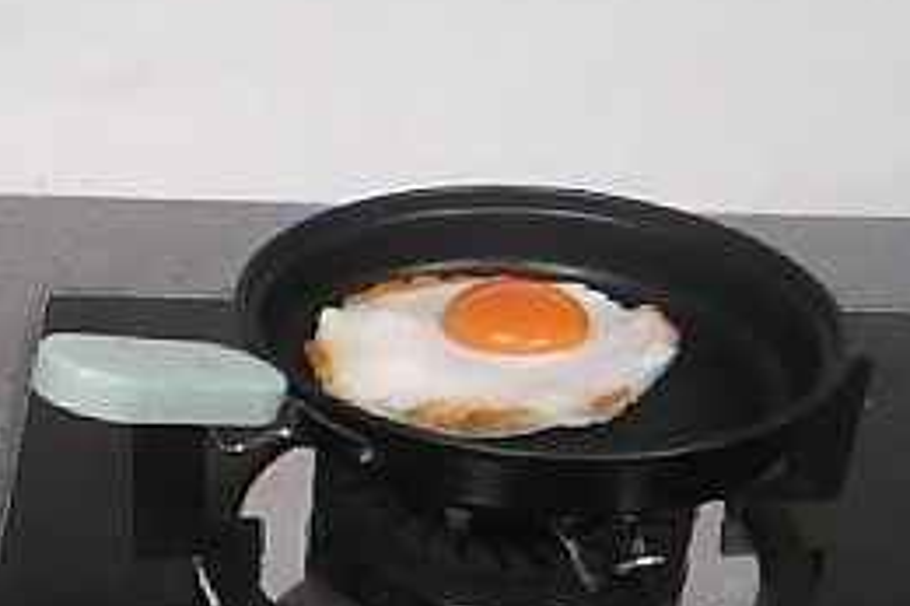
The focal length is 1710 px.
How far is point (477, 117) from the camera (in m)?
0.72
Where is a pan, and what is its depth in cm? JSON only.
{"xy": [768, 352], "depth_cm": 47.5}
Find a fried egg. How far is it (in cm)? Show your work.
Position in the image: (495, 352)
Edge pixels: (306, 355), (673, 355)
Size in pixels = 673 − 306 = 367 px
Physical size ≈ 10.2 cm
Depth = focal length × physical size ÷ size in pixels = 1710 × 10.2 ÷ 367 = 47.5 cm
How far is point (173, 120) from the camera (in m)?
0.72
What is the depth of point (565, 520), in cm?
42.0
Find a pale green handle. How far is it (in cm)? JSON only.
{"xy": [155, 380], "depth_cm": 37.5}
